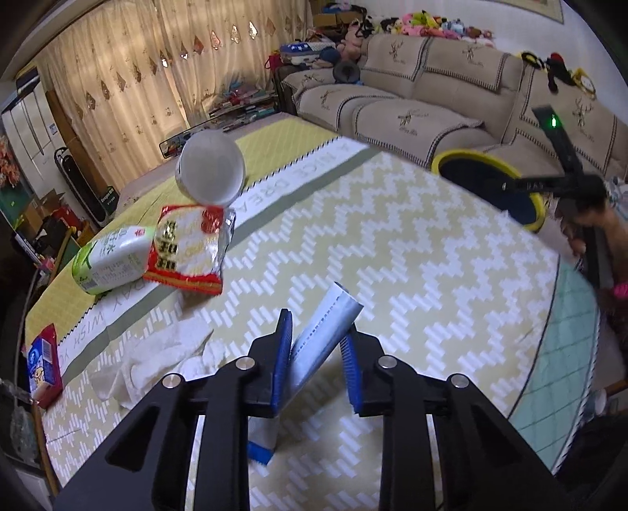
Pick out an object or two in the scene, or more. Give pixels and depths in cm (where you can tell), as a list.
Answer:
- small red-blue box [43, 366]
- bin [463, 159]: 38.8 cm
- long silver-white tube wrapper [320, 338]: 9.8 cm
- white bowl [212, 171]: 24.5 cm
- green-white packet [112, 261]: 18.0 cm
- red snack bag [187, 252]: 19.5 cm

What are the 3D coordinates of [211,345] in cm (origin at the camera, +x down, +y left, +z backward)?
(6.5, 7.5, -16.2)

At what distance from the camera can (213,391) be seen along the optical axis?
0.202 feet

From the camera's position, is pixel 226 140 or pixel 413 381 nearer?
pixel 413 381

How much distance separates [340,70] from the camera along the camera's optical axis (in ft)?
5.222

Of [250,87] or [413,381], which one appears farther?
[250,87]

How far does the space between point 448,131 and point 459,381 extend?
1158 mm

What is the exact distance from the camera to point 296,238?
22.1 cm

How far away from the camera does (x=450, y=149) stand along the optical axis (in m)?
0.846

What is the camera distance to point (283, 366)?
0.268 feet

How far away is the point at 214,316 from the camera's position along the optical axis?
0.587ft

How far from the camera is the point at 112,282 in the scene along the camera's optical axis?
0.194 meters

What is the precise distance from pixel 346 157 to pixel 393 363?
0.928 feet

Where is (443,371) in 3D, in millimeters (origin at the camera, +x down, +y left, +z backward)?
(75, -88, -131)

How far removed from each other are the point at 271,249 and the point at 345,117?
143.1 centimetres

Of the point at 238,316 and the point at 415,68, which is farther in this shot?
the point at 415,68

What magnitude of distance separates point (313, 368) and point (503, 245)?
0.721 feet

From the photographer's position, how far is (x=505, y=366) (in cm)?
12.0
